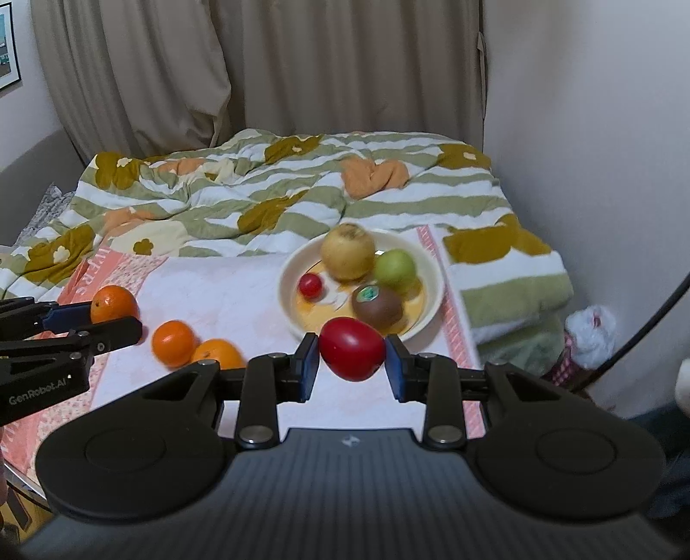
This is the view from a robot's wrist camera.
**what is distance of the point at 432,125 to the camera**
1416 millimeters

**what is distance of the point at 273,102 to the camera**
1312 millimeters

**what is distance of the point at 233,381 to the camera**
91 millimeters

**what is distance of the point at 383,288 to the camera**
347 millimeters

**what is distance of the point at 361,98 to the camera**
1307 millimeters

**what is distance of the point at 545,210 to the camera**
872 millimeters

